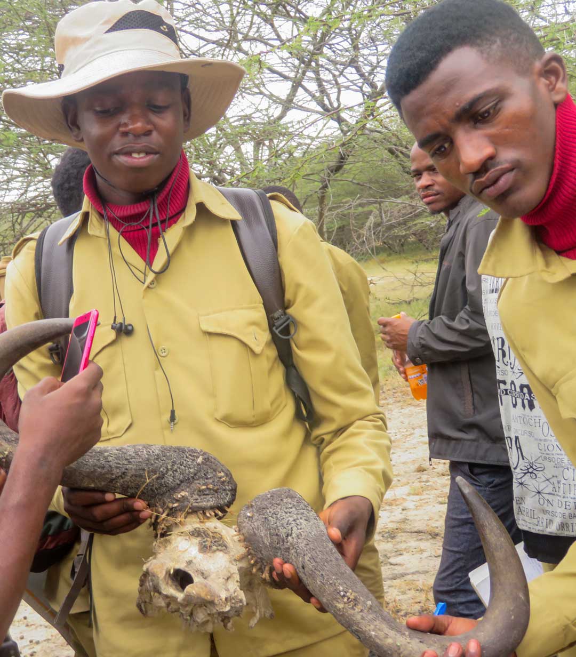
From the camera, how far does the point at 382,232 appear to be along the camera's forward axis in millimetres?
10008

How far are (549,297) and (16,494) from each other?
4.85ft

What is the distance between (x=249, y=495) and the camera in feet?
7.49

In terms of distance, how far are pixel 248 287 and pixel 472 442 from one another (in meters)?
1.89

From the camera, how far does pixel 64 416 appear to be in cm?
184

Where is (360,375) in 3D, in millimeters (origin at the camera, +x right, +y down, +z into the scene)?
(244, 156, 2377)

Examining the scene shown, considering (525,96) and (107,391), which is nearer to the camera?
(525,96)

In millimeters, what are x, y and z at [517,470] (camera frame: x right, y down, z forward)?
(909, 560, 2807)

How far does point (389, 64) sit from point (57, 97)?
42.1 inches

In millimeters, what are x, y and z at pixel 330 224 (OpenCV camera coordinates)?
(673, -1647, 11258)

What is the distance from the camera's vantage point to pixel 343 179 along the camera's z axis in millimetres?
8953

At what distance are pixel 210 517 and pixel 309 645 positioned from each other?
518mm

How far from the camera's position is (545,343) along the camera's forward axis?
195 centimetres

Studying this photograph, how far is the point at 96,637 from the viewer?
2328mm

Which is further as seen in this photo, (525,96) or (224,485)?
(224,485)

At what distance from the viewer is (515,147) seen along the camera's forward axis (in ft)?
5.92

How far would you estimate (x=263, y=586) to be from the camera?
7.27 ft

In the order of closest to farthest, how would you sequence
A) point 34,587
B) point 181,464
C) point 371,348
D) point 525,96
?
point 525,96 < point 181,464 < point 34,587 < point 371,348

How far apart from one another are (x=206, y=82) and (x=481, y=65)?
1129 mm

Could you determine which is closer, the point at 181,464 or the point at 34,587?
the point at 181,464

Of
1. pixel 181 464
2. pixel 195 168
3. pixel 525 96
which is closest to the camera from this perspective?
pixel 525 96

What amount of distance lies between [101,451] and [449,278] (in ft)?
8.07

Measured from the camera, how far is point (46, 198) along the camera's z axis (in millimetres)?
8453
